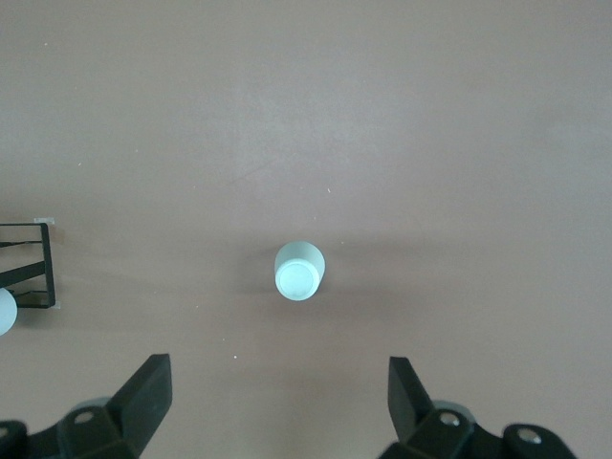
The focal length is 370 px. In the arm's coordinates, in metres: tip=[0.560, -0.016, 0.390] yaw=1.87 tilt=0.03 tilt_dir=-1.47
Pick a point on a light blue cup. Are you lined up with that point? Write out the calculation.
Light blue cup: at (300, 262)
Where the gripper would land: (305, 243)
Gap right in the picture ≈ -0.004 m
Gap up in the picture ≈ -0.012 m
Picture right, in the arm's axes = (cos(yaw), sin(yaw)) = (cos(1.87), sin(1.87)) = (-0.295, 0.956)
Picture up, in the arm's axes = (-sin(yaw), cos(yaw)) = (-0.956, -0.295)
Move = gap right × picture right + gap up × picture up = -0.004 × (-0.295, 0.956) + (-0.012) × (-0.956, -0.295) = (0.013, 0.000) m
Target = tip + move = (0.560, -0.016) + (0.013, 0.000) = (0.573, -0.016) m
Length of the move = √(0.013² + 0.000²) = 0.013 m
Lined up (within 0.02 m)? 0.013 < 0.02, so yes
